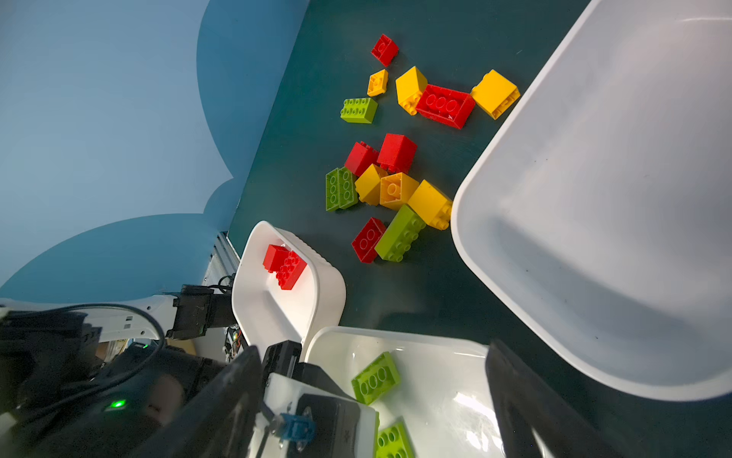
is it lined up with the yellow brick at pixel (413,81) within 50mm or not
No
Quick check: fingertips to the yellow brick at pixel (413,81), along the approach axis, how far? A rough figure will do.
301mm
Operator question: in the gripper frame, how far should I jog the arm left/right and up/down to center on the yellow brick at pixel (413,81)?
Right by 62mm, then up by 77mm
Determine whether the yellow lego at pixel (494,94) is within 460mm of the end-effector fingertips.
Yes
